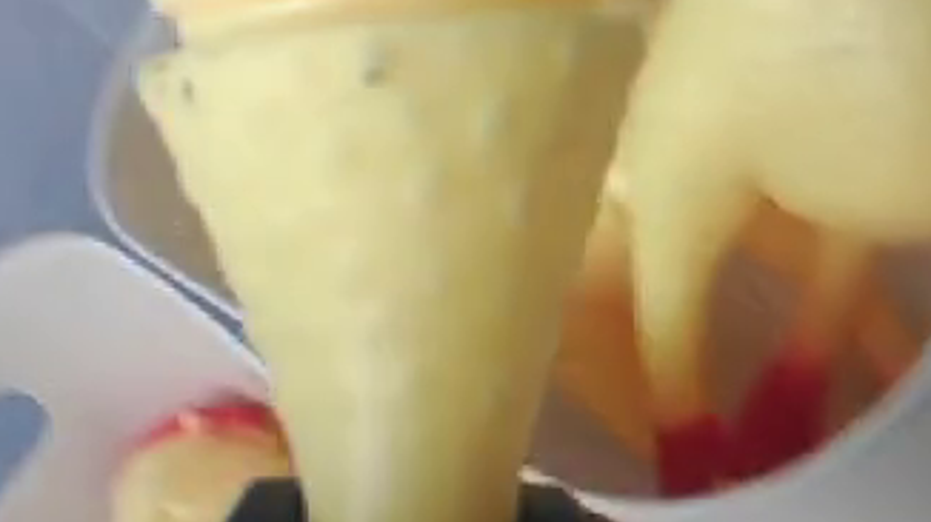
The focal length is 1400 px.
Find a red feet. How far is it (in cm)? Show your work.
Position in the image: (692, 449)
Edge pixels: (658, 460), (728, 451)
Size in the image = √((728 - 658)² + (460 - 451)²) = 71 px
Real size ≈ 1.7 cm
Distance = focal length × real size / size in the image = 1400 × 1.7 / 71 = 33.5 cm
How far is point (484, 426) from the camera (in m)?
0.101
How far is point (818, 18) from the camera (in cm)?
24.2
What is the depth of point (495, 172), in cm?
9.6
